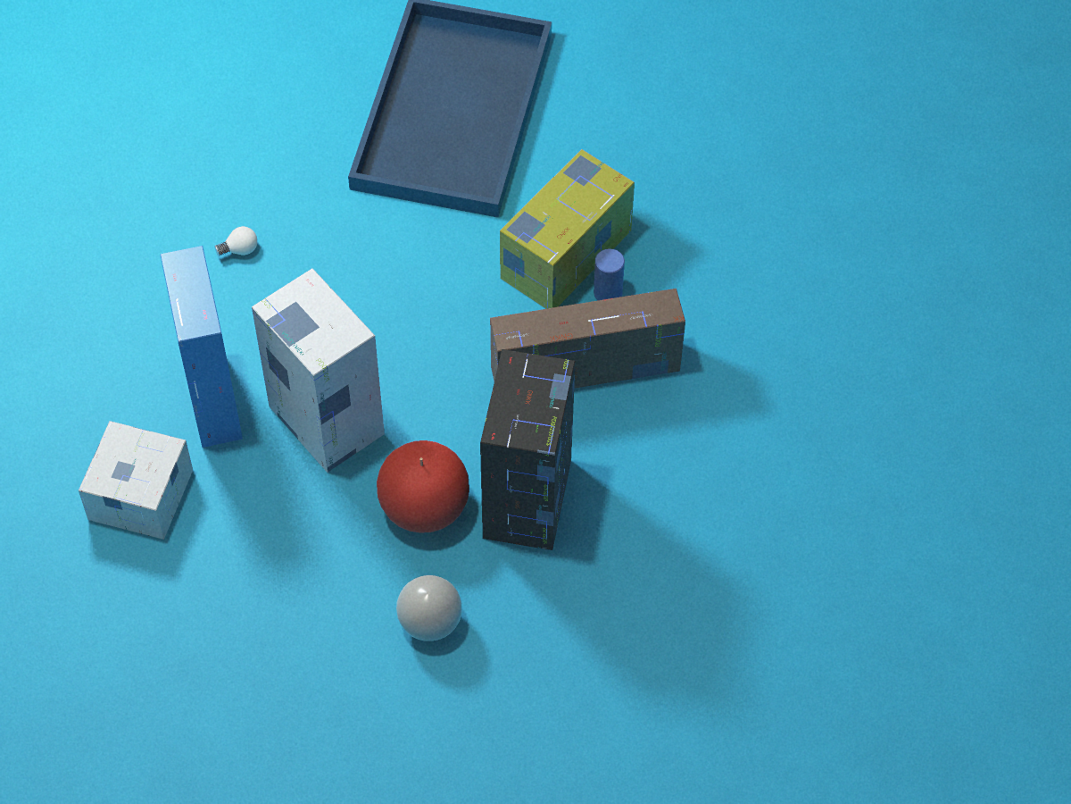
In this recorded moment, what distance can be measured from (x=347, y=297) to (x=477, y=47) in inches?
13.04

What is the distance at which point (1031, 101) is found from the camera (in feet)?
7.541

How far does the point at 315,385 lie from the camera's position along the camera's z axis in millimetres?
1936

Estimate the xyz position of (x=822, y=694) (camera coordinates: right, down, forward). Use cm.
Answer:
(24.7, 25.1, 194.9)

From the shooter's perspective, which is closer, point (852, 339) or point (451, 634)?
point (451, 634)

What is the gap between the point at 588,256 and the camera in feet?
7.062

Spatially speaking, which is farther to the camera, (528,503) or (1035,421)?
(1035,421)

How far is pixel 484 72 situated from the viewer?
7.576 feet

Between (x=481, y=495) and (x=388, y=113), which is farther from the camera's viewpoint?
(x=388, y=113)

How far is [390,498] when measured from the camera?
198.2cm

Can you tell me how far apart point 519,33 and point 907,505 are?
0.656 metres

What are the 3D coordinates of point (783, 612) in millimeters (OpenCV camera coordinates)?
(218, 185, 1991)

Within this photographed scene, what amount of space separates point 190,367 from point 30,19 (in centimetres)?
57.6

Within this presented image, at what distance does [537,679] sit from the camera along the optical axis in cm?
195.5

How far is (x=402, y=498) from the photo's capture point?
1.975m

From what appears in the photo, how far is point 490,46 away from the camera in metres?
2.328

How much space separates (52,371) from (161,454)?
0.179 m
